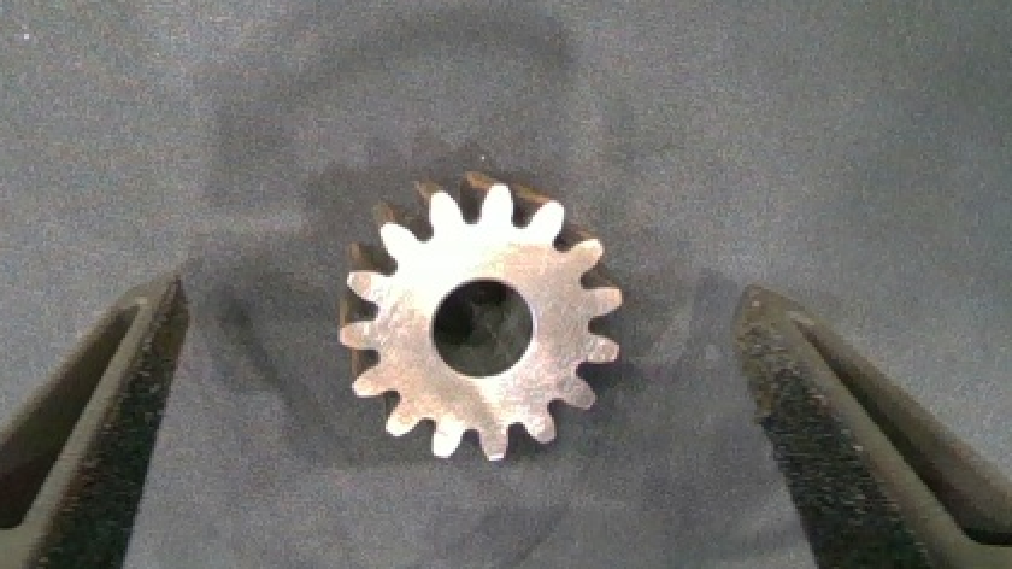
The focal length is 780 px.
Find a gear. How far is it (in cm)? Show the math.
Pixel: (468, 317)
Endpoints: (475, 429), (487, 176)
Span in pixels = sqrt((487 - 475)**2 + (429 - 176)**2) = 253 px
Physical span ~ 3.9 cm
Depth = focal length * physical span / span in pixels = 780 * 3.9 / 253 = 12.0 cm
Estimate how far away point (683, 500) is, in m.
0.158
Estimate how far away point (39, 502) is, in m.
0.079
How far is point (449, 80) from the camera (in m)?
0.132
